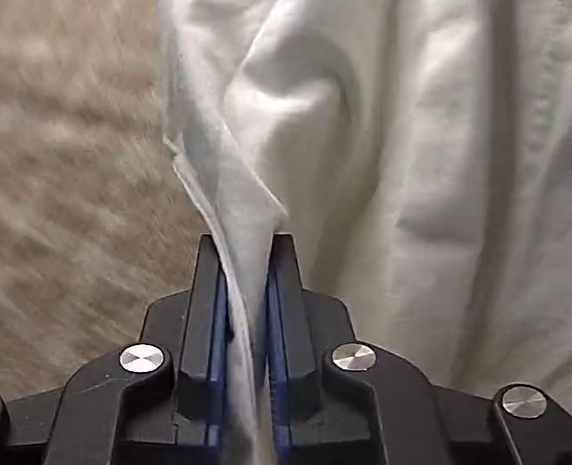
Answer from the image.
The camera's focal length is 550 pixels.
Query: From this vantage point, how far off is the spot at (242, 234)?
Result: The depth is 0.123 metres.
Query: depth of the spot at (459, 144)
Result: I'd estimate 0.139 metres.
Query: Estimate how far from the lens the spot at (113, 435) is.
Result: Estimated at 0.070 metres.
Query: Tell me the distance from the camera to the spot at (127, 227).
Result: Roughly 0.198 metres from the viewpoint.
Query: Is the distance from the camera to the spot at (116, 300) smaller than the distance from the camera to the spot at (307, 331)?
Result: no
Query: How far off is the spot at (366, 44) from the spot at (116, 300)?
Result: Just about 0.123 metres.
